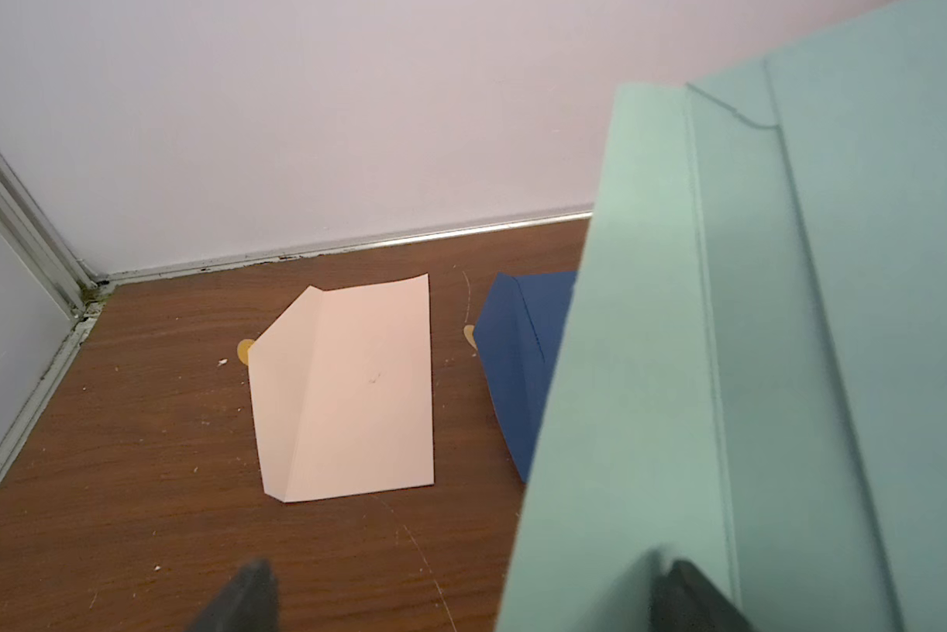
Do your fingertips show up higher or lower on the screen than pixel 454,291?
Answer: The fingertips are lower in the 2D image.
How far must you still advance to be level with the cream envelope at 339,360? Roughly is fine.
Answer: 33 centimeters ahead.
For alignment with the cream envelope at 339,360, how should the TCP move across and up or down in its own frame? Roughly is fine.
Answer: The gripper should go 11 centimeters left and 19 centimeters down.
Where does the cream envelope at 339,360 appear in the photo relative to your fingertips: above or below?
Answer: In the photo, the cream envelope at 339,360 is above the fingertips.
